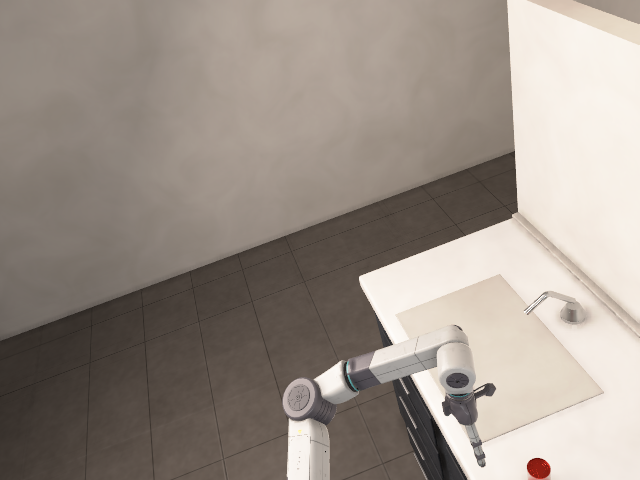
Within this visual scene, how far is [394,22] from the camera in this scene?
3.708 metres

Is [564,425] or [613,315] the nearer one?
[564,425]

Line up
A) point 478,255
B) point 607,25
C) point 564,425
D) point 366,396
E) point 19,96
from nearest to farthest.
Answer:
point 607,25 → point 564,425 → point 478,255 → point 366,396 → point 19,96

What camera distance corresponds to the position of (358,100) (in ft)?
12.858

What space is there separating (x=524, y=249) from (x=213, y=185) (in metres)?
2.218

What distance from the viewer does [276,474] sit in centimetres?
284.2

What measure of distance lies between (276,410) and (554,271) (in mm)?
1600

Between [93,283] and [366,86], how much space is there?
7.276ft

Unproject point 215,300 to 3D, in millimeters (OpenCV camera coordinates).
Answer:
(-672, 389, 3941)

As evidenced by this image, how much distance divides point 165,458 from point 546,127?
2348 mm

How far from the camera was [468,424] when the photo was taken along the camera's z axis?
4.311ft

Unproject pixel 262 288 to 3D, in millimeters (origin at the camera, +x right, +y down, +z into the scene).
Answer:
(-368, 310, 3924)

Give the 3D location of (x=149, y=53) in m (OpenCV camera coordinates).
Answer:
(-0.950, -1.039, 3.415)

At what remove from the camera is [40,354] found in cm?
392.9

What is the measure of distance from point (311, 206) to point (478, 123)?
1297mm

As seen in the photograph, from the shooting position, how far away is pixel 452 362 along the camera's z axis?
123.6cm

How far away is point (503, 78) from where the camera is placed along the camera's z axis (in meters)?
4.127

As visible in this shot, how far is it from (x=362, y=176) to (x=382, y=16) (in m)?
1.065

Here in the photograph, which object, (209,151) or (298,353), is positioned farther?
(209,151)

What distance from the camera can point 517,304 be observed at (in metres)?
2.126

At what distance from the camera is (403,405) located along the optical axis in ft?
7.574

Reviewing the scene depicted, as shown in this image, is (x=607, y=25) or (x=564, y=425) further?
(x=564, y=425)

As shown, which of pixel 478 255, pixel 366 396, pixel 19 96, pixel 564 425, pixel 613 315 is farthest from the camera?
pixel 19 96
